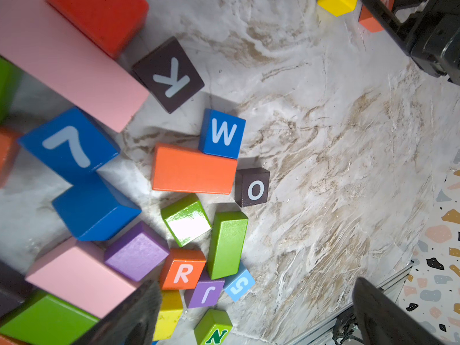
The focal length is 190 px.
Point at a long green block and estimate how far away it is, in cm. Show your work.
Pixel: (230, 222)
Opposite edges: (221, 277), (232, 211)
Size in the image = √((232 - 221)² + (277 - 211)²) = 67 px
Physical size ≈ 6.2 cm
Depth = focal length × physical size / size in the image = 190 × 6.2 / 67 = 17.6 cm
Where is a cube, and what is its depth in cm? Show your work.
Pixel: (184, 214)
Opposite edges: (176, 201), (197, 237)
Size in the image = √((197 - 176)² + (237 - 201)²) = 42 px
Physical size ≈ 3.2 cm
Depth = focal length × physical size / size in the image = 190 × 3.2 / 42 = 14.5 cm
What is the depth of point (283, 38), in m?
0.16
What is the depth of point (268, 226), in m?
0.23
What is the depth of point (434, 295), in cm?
60.8
